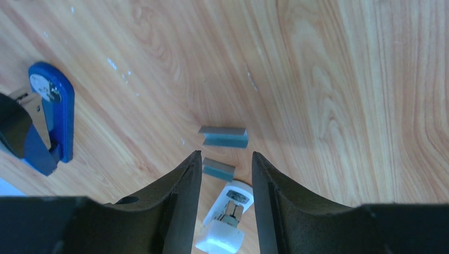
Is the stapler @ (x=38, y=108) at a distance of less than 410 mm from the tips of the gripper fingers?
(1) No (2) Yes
2
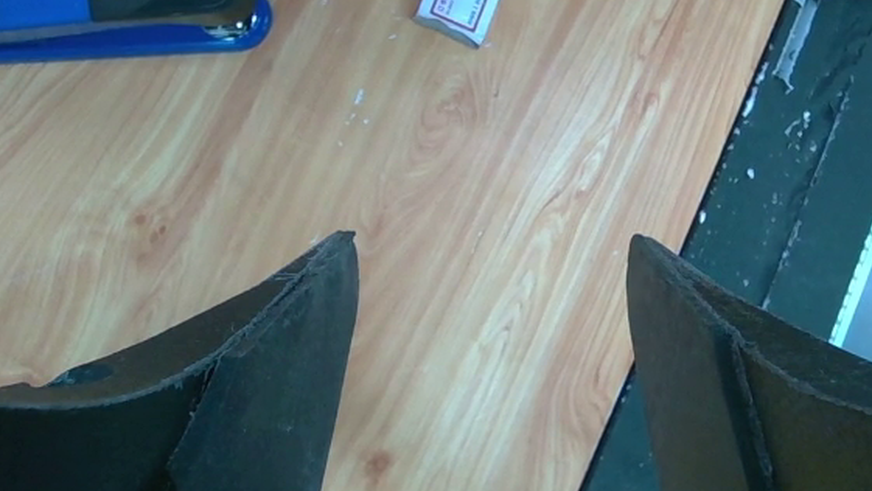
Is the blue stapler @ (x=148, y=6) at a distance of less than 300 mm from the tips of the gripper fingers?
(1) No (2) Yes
2
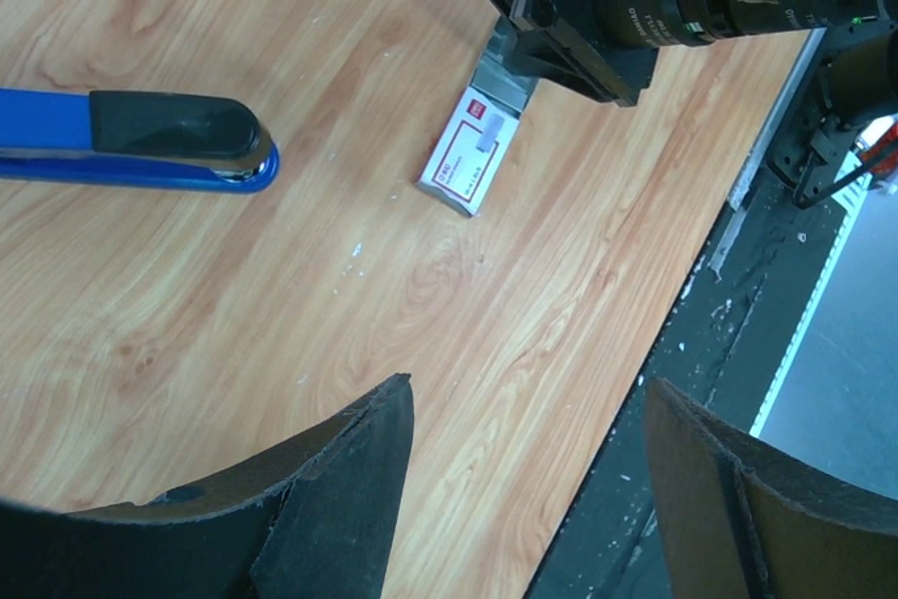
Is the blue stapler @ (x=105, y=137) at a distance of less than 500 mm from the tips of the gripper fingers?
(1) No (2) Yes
2
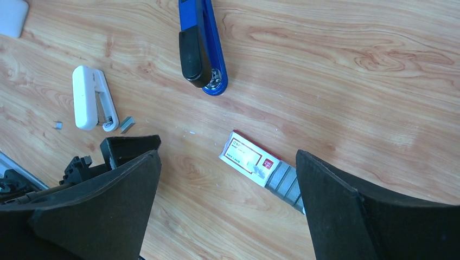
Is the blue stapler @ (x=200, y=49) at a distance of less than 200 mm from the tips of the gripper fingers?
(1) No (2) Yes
2
